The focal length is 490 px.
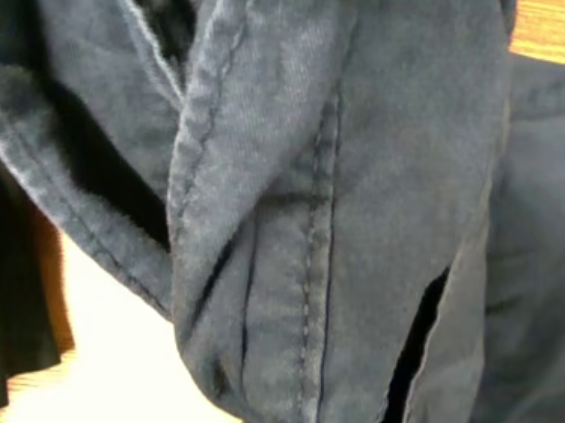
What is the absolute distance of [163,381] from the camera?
0.864 ft

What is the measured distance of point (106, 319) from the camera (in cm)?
26.5

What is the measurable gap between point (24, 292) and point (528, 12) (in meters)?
0.318

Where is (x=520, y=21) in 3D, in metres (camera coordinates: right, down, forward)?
(0.142, -0.113, 0.287)

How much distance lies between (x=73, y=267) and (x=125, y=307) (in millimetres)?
35

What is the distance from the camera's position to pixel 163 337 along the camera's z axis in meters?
0.265

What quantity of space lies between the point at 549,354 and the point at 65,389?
10.67 inches

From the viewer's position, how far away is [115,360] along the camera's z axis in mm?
264

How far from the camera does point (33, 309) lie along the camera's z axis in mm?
248

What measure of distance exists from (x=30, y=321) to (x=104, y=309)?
0.116 ft

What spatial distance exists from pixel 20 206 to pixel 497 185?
0.849 feet

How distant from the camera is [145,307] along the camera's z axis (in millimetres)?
266

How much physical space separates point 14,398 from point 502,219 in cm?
28.7

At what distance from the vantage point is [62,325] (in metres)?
0.264

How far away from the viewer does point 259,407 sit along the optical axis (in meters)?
0.078

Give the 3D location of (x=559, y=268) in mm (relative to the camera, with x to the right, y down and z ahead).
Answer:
(164, 34, 277)

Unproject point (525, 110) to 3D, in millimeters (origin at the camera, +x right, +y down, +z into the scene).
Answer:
(144, -60, 283)

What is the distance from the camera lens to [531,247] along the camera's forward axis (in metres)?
0.279
